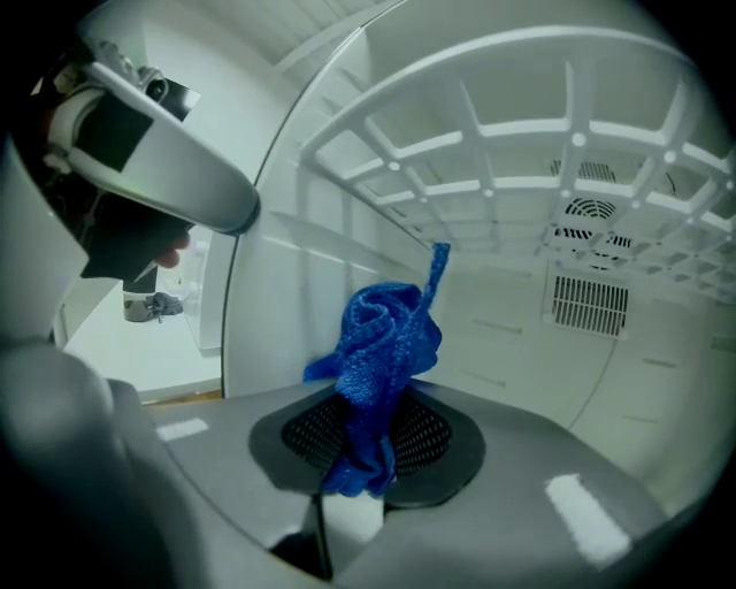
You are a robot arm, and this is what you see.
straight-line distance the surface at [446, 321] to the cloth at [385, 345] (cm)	16.1
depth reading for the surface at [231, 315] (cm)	6.4
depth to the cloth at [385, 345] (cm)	6.7
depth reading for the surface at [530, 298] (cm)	14.5
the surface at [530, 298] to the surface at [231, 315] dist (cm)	24.3
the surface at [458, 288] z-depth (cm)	19.8
